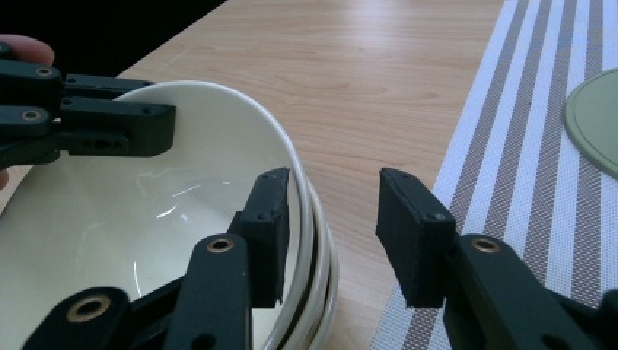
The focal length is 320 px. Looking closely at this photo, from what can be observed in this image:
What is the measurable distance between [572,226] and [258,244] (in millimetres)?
205

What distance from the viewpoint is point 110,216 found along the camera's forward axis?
0.174 meters

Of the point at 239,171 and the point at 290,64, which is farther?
the point at 290,64

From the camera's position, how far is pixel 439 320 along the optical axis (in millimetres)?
169

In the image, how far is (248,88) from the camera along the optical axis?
378 millimetres

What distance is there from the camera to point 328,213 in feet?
0.760

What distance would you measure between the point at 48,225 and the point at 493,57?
38.2cm

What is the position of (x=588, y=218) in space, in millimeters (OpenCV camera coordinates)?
(167, 26, 188)

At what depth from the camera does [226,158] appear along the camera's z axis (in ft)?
0.532

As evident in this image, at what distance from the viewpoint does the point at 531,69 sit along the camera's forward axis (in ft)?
0.955

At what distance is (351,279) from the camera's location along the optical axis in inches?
7.66

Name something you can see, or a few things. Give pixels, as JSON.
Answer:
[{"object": "stacked rims", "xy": [309, 212]}]

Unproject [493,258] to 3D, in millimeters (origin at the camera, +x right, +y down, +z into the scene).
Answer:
(38, 17, 65)

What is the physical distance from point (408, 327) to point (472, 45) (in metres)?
0.303

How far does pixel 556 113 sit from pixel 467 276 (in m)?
0.257

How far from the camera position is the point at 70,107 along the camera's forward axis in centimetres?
11.9

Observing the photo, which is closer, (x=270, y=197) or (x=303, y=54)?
(x=270, y=197)

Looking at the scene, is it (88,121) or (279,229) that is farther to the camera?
(88,121)
